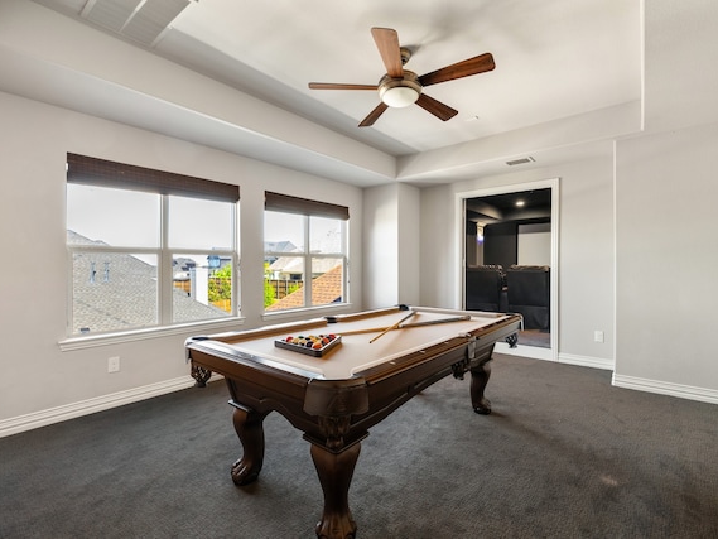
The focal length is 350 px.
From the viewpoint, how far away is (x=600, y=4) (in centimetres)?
201

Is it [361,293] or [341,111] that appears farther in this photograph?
[361,293]

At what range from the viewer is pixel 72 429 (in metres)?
2.51

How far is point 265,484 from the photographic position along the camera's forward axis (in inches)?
73.1

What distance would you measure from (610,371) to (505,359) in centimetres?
108

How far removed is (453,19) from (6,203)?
3264 millimetres

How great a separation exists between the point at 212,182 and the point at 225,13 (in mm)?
1721

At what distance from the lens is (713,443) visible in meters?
2.18

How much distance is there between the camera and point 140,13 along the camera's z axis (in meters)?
2.07

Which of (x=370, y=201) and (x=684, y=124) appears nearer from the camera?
(x=684, y=124)

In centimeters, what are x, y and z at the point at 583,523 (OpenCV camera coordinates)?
(100, 113, 152)

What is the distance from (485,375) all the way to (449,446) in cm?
70

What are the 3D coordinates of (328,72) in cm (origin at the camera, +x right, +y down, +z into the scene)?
(-23, -155, 276)

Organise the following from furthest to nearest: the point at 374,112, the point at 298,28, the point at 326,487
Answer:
the point at 374,112, the point at 298,28, the point at 326,487

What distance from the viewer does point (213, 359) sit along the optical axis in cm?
169

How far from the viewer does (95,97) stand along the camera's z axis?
255 centimetres

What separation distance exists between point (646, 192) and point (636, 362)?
5.25 feet

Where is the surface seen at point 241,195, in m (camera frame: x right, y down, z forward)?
(-1.28, -0.81, 3.84)

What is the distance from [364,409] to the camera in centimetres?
125

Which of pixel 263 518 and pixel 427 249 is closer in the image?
pixel 263 518

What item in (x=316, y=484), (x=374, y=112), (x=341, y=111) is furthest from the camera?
(x=341, y=111)

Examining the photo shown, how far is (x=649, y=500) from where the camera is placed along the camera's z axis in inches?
65.5

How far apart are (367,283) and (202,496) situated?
375 centimetres
